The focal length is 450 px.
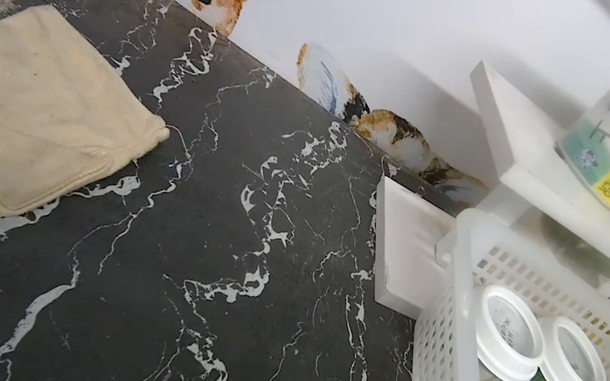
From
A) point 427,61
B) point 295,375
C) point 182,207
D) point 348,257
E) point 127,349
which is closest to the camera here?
point 127,349

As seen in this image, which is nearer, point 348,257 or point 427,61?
point 348,257

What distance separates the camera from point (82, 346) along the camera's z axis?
0.25 meters

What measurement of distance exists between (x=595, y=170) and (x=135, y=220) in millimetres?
335

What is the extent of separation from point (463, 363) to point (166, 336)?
17.2 cm

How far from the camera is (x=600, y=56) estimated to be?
0.45 metres

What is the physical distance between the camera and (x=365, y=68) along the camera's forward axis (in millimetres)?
522

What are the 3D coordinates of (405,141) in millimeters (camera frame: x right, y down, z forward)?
(129, -57, 554)

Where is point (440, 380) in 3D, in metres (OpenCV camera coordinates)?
(0.090, 0.118, 0.276)

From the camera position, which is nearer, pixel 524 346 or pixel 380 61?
pixel 524 346

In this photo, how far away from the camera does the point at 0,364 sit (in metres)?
0.23

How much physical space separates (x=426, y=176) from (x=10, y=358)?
1.524ft

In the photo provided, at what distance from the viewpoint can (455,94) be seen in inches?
20.02

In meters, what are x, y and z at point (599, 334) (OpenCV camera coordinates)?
(0.261, 0.118, 0.349)

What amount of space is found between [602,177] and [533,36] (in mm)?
200

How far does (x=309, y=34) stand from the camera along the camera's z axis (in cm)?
51.8

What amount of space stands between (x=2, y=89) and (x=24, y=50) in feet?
0.15

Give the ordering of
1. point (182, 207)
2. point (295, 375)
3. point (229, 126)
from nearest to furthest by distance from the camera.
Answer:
1. point (295, 375)
2. point (182, 207)
3. point (229, 126)

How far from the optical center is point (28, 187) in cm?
28.3

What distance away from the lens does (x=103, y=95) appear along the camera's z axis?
354 mm

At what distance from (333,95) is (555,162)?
11.30 inches

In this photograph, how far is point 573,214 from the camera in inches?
11.15

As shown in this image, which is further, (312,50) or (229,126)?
(312,50)
